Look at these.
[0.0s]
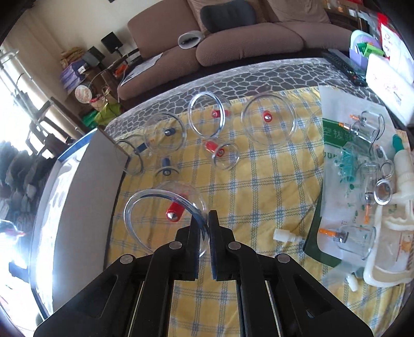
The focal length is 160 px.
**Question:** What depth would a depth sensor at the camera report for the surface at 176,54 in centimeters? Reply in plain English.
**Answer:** The surface at 176,54 sits about 78.1 centimetres away.

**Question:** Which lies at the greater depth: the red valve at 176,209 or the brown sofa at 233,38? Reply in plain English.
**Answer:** The brown sofa is further.

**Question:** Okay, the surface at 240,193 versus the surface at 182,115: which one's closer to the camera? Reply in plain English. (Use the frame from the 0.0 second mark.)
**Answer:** The surface at 240,193 is closest.

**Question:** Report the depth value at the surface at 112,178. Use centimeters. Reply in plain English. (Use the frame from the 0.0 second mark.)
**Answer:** 27.1 centimetres or so.

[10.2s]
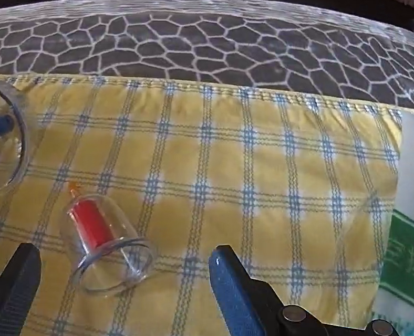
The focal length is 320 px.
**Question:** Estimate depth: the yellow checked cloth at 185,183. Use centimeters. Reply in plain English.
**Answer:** The camera is 19.5 centimetres from the yellow checked cloth at 185,183.

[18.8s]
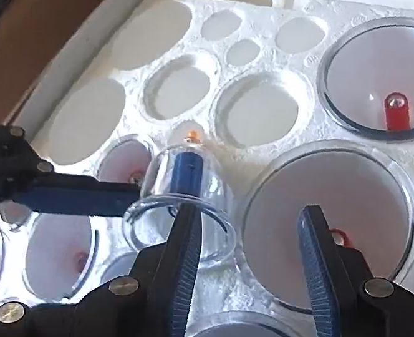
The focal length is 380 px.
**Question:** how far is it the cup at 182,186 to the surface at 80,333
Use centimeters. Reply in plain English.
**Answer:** Close to 9.3 centimetres.

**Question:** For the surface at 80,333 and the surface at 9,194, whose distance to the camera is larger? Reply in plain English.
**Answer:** The surface at 9,194 lies farther out.

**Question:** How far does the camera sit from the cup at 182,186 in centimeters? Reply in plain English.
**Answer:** Its depth is about 15.8 centimetres.

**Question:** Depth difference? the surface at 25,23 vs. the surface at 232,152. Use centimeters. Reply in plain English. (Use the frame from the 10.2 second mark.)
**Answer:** 9.8 centimetres.

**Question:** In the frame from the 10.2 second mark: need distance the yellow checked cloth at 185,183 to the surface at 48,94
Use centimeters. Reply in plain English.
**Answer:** About 13.5 centimetres apart.

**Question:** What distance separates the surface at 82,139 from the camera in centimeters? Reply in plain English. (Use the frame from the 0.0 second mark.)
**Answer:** It's about 28.1 centimetres away.

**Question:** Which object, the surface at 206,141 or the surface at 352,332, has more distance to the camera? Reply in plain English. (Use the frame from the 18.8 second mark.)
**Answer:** It would be the surface at 206,141.

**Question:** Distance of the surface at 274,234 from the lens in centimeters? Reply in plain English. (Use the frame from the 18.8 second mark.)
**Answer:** I'd estimate 15.1 centimetres.

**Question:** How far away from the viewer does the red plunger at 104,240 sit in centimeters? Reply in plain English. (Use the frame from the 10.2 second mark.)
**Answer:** Looks like 14.8 centimetres.

